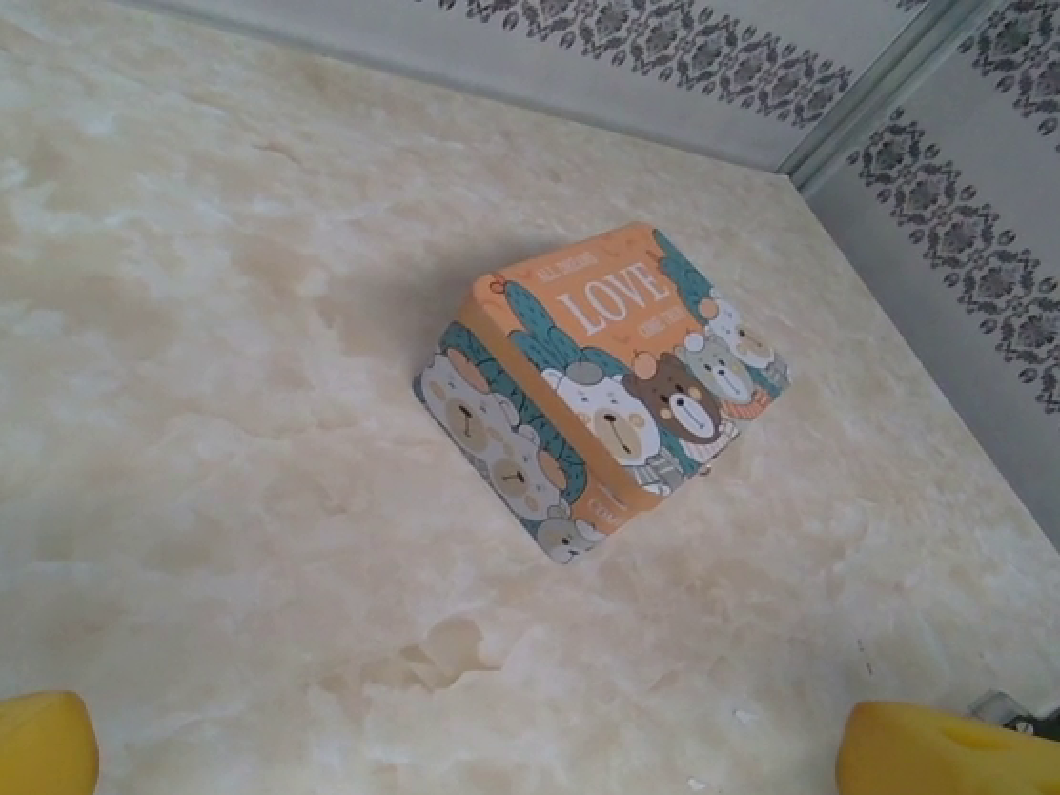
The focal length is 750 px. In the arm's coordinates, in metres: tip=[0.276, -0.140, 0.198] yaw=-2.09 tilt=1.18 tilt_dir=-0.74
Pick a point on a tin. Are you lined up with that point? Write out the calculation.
Tin: pixel (605, 387)
Spot straight below the gripper: below the picture
Error right in the picture ≈ 0.123 m
Error up in the picture ≈ 0.204 m
Picture right, in the arm's axes = (cos(yaw), sin(yaw)) = (cos(-2.09), sin(-2.09)) = (-0.496, -0.868)
Picture up, in the arm's axes = (-sin(yaw), cos(yaw)) = (0.868, -0.496)
Move = error right × picture right + error up × picture up = 0.123 × (-0.496, -0.868) + 0.204 × (0.868, -0.496) = (0.116, -0.208) m
New position = tip + move = (0.276, -0.140) + (0.116, -0.208) = (0.392, -0.348) m
Distance to move = √(0.116² + (-0.208)²) = 0.238 m
Lined up (within 0.02 m)? 0.238 ≥ 0.02, so no
